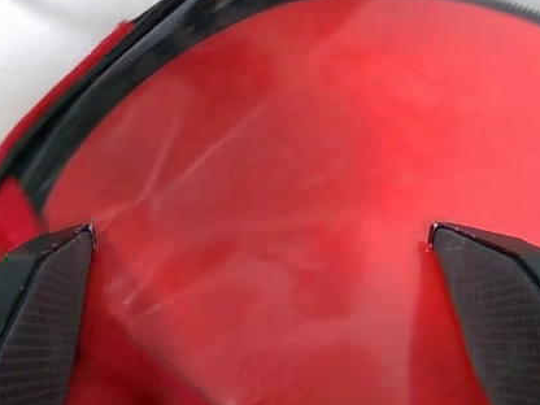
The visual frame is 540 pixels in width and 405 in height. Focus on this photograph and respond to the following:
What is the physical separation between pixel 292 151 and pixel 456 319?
0.05 metres

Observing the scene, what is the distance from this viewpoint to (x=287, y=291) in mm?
102

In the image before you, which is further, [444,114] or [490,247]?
[444,114]

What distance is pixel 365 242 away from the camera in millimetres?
109

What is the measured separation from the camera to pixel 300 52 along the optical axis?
0.408 feet

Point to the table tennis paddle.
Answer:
(321,134)

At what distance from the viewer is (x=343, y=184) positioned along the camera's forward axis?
11.4cm

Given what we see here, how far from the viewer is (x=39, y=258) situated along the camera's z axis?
0.07 metres

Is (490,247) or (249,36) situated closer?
(490,247)

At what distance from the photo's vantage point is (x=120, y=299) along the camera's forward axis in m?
0.09

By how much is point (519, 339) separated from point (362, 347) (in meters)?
0.03

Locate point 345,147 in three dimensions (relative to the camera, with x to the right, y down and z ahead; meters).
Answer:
(0.017, -0.012, 0.117)

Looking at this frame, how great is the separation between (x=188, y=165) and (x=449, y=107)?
63 mm

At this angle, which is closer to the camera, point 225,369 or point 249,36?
point 225,369

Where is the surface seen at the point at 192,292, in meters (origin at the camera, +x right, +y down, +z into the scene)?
(-0.015, 0.018, 0.099)

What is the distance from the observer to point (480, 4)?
0.479ft

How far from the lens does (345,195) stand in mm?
113

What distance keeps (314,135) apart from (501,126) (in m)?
0.04
